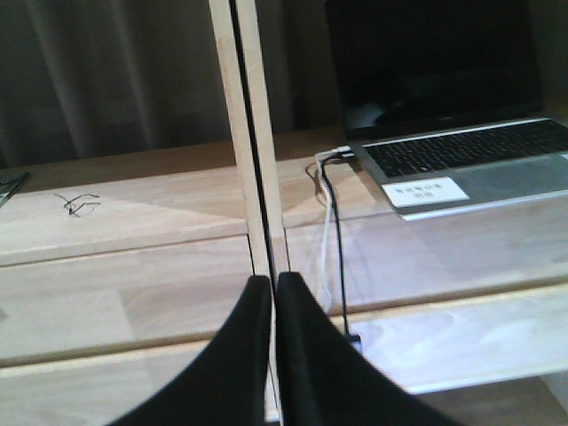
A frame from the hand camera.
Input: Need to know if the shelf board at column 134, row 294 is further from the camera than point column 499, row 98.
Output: No.
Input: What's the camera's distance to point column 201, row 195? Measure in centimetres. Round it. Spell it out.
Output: Fifty-nine centimetres.
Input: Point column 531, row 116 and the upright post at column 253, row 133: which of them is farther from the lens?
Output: Point column 531, row 116.
